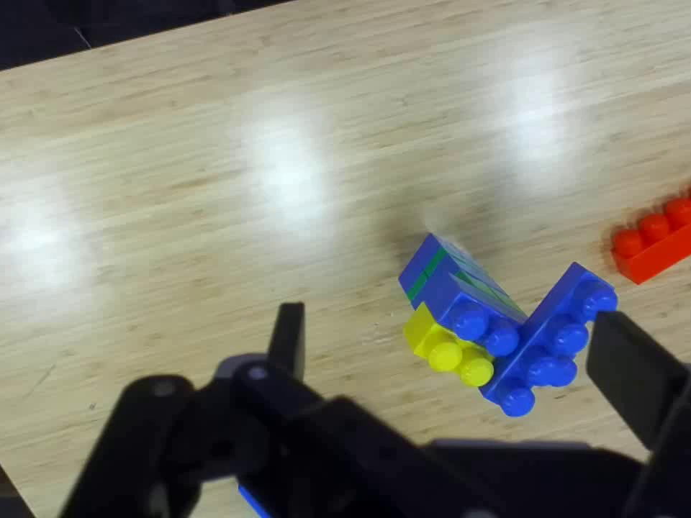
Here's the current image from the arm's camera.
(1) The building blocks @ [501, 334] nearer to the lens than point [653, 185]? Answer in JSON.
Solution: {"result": true}
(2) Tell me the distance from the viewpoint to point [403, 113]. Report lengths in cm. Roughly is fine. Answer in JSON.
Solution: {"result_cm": 51}
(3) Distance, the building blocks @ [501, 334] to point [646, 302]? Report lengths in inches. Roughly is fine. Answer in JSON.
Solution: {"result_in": 14}
